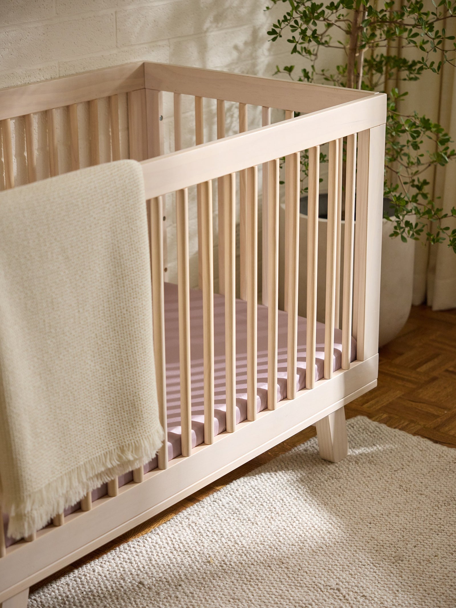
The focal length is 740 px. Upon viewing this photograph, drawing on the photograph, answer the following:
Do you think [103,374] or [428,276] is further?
[428,276]

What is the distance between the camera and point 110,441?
111 centimetres

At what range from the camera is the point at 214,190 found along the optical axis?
7.34 ft

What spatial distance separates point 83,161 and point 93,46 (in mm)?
274

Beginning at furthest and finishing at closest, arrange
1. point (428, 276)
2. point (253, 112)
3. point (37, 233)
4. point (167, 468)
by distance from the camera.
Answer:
point (428, 276) → point (253, 112) → point (167, 468) → point (37, 233)

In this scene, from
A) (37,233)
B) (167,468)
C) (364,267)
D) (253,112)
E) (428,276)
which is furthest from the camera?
(428,276)

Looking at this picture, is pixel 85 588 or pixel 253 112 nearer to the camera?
pixel 85 588

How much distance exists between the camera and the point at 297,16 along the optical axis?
87.7 inches

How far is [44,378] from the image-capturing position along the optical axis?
101cm

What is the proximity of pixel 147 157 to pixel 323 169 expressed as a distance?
2.62 ft

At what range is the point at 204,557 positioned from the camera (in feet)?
4.78

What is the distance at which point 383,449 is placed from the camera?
181 cm

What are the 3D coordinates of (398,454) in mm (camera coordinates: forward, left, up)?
(1790, -411, -362)

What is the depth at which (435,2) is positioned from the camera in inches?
90.8

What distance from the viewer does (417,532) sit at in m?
1.53

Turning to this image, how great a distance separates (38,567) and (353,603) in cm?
58

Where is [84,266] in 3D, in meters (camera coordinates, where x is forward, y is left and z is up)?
(1.02, 0.20, 0.05)

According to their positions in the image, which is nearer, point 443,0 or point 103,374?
point 103,374

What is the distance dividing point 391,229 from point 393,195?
150 mm

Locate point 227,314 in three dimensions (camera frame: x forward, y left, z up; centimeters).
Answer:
(130, 0, -2)

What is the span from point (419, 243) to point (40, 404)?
1851 mm

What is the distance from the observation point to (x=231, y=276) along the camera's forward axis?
129 cm

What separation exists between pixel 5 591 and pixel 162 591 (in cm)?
36
